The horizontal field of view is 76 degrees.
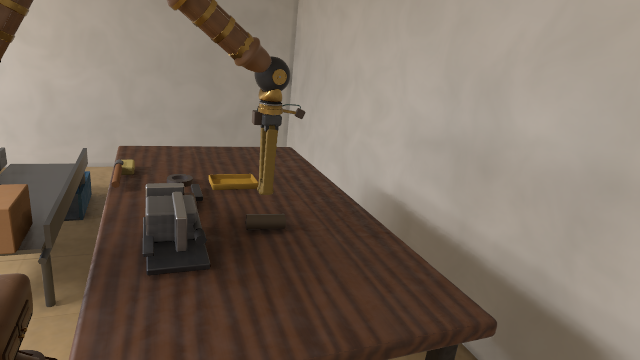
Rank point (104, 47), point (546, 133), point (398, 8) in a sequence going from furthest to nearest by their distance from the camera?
point (104, 47) → point (398, 8) → point (546, 133)

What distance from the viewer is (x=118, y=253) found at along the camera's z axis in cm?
106.7

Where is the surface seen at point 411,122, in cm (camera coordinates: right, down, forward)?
(54.9, -34.5, 246.1)

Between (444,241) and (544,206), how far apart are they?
2.135ft

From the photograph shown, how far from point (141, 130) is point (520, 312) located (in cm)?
367.6

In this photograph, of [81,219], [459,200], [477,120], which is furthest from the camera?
[81,219]

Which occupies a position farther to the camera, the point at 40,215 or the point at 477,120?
the point at 40,215

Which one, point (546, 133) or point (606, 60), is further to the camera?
point (546, 133)

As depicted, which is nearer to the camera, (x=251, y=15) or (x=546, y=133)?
(x=546, y=133)

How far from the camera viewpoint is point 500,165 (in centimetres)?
184.3

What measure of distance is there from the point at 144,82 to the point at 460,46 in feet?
10.07

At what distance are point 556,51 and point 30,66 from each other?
157.95 inches

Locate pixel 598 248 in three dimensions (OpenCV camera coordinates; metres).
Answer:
(0.983, 0.242, 1.447)

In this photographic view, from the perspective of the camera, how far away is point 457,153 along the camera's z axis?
2.10m

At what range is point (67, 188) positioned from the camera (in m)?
2.30

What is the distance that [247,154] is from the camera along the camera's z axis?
209.5 centimetres

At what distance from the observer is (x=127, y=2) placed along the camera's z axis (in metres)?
3.69

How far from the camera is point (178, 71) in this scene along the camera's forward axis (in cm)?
403.3

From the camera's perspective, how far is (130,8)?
3.71m

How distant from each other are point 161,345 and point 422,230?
6.045 ft

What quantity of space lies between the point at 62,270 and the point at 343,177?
2015 mm

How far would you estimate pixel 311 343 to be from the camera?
2.702 ft

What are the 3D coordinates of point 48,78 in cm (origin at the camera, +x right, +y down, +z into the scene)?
(-242.4, -90.6, 365.8)
